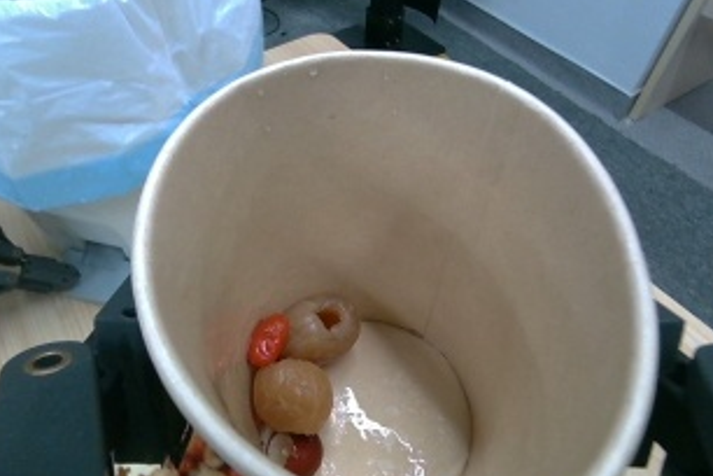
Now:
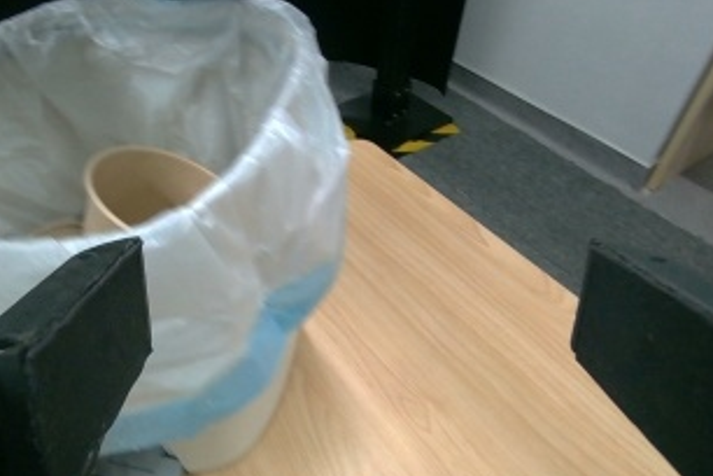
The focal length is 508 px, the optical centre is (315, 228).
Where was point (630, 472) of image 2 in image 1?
hidden
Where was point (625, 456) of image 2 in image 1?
hidden
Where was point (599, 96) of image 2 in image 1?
[589, 25]
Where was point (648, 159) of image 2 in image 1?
[632, 89]
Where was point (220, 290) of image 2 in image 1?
[138, 61]
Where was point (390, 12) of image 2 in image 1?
out of view
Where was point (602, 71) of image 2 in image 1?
out of view
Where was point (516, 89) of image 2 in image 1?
[509, 19]
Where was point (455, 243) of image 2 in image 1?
hidden
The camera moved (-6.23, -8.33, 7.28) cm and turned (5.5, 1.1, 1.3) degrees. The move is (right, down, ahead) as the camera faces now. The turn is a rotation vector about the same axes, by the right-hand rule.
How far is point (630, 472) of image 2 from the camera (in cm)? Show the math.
In image 1: hidden, so can't triangulate
Depth: about 33.6 cm
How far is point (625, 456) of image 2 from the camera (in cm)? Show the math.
In image 1: hidden, so can't triangulate
Depth: about 34.4 cm
